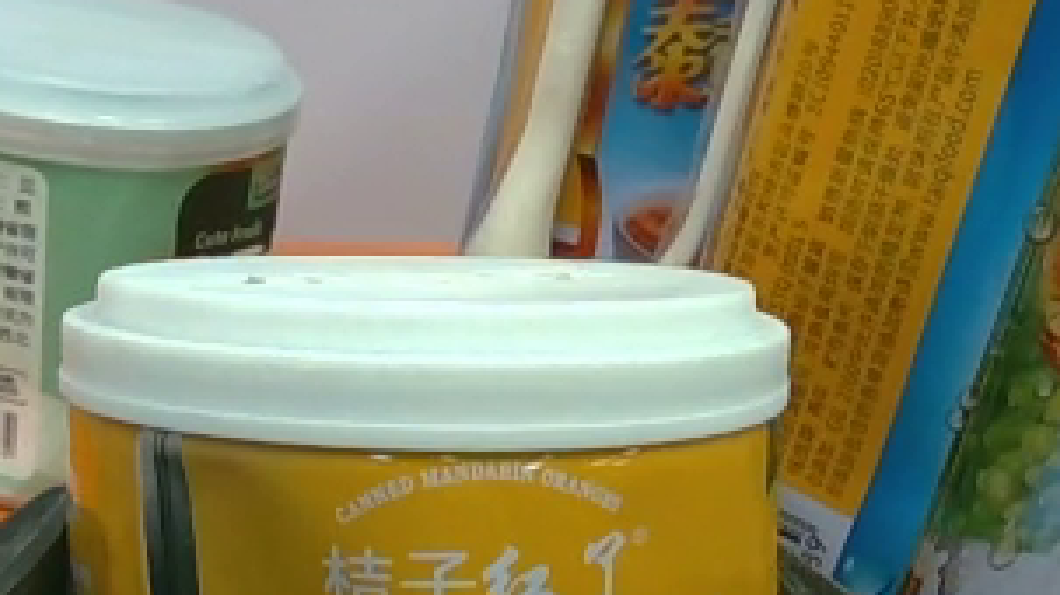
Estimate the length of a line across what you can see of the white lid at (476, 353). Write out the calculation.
Actual size ~ 5.7 cm
Endpoints: (61, 353), (785, 353)
Apparent size = 785 - 61 = 724 px
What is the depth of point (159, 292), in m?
0.11
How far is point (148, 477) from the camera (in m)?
0.10
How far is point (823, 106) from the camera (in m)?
0.15
